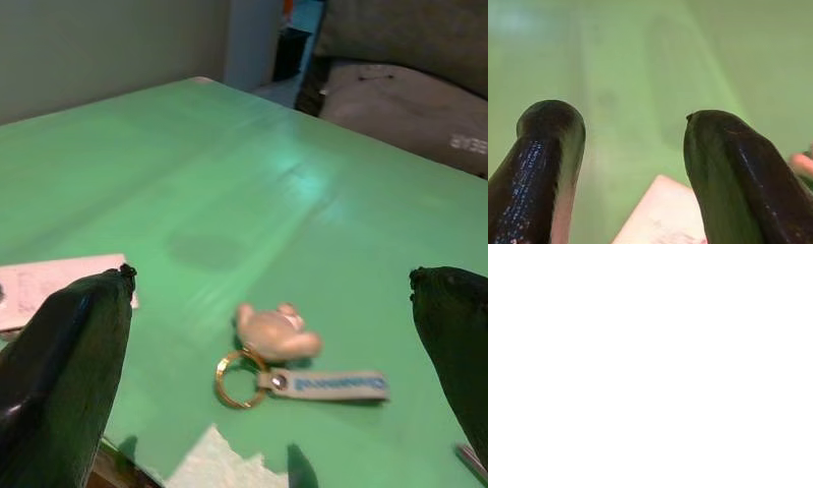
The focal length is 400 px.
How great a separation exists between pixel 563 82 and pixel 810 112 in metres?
0.220

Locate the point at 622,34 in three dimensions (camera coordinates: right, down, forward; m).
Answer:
(-0.030, -0.095, 0.429)

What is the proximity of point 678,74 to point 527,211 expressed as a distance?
33.7 cm

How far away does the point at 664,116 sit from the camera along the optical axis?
1.140ft

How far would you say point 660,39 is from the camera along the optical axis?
429mm

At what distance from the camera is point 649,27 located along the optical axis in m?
0.445

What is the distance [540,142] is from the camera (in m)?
0.076

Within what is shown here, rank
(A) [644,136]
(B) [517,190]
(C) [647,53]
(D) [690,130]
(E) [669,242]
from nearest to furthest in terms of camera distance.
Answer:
(B) [517,190] < (D) [690,130] < (E) [669,242] < (A) [644,136] < (C) [647,53]

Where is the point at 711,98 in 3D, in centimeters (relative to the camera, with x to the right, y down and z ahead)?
(5.4, -2.1, 36.9)

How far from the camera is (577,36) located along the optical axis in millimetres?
419

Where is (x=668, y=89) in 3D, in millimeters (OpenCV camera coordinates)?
(16, -30, 372)

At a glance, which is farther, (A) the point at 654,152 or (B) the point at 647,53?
(B) the point at 647,53

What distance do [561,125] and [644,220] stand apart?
0.637ft

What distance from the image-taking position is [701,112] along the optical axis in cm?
10.2

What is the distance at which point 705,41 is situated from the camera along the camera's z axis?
433 millimetres

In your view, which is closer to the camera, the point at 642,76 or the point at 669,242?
the point at 669,242

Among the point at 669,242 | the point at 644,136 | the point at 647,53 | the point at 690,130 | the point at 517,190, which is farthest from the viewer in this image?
the point at 647,53

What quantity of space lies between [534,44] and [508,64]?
0.040m

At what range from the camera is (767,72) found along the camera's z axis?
404 mm

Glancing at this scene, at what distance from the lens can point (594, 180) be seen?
0.959 ft

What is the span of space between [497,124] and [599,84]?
0.099 m

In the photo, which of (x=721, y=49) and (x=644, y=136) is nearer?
(x=644, y=136)

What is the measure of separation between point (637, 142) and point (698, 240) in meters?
0.091
